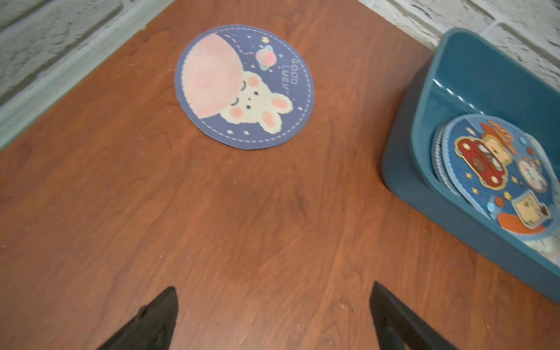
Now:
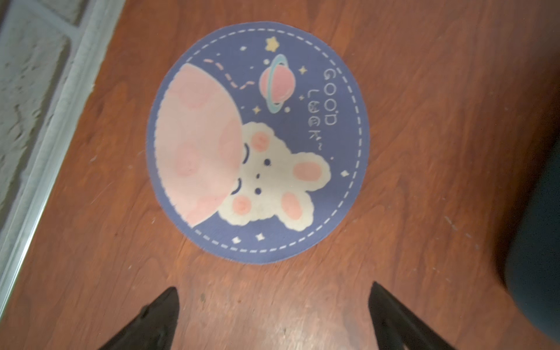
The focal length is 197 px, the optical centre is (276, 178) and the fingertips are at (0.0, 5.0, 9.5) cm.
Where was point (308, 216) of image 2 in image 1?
[278, 126]
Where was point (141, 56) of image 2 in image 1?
[183, 22]
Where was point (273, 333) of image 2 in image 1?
[248, 196]
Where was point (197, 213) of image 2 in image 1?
[205, 111]
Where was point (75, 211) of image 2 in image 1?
[104, 93]
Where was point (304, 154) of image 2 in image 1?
[278, 94]
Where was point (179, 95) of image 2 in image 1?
[206, 46]
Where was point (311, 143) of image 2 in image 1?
[282, 90]
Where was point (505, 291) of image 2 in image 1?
[384, 186]
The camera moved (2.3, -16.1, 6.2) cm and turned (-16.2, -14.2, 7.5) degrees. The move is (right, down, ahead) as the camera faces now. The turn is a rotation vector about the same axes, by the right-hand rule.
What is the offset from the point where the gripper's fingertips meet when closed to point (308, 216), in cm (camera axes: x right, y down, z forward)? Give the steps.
Match in image 1: (278, 126)
Lens distortion: small
With the camera's turn undone = (278, 126) rotated by (16.2, 14.2, -7.5) degrees = (320, 53)
Shift in y = 53 - 216 = -163 px
Pixels from centre = 53 - 178 = -125 px
Depth = (focal length * move down - pixels from centre * move ahead) / shift = (197 * (-16.1) - (-125) * 6.2) / (-163) = (-3171.7 - (-775)) / (-163) = -2396.7 / (-163) = 14.7 cm
Right of the camera: about 2.4 cm
Down from the camera: about 2.6 cm
From the fingertips = (right, down, depth) - fingertips = (2.4, 2.6, 14.7) - (0.0, 5.0, 9.5) = (2.4, -2.4, 5.2) cm
Is that point where the fingertips would close? no
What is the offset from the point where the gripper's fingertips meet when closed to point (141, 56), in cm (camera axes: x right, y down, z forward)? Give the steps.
Match in image 1: (183, 22)
Lens distortion: small, but non-square pixels can throw off triangulation
Estimated depth: about 17.1 cm
Right of the camera: about -11.8 cm
Down from the camera: about -10.0 cm
From the fingertips = (right, down, depth) - fingertips = (-11.8, -10.0, 17.1) - (0.0, 5.0, 9.5) = (-11.8, -15.0, 7.6) cm
Is that point where the fingertips would close? no
